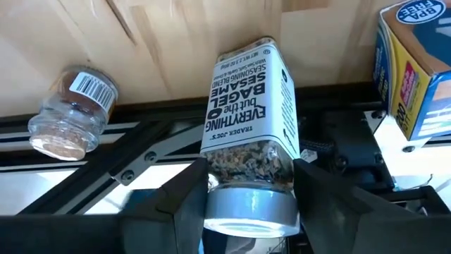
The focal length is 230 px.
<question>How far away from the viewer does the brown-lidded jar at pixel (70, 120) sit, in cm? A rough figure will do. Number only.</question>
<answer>14</answer>
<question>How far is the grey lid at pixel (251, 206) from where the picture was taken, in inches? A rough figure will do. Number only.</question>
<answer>3</answer>
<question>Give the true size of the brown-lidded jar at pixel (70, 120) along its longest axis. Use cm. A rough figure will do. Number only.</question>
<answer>7</answer>
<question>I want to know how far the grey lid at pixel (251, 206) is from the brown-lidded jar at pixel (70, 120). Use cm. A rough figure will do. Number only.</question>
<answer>13</answer>
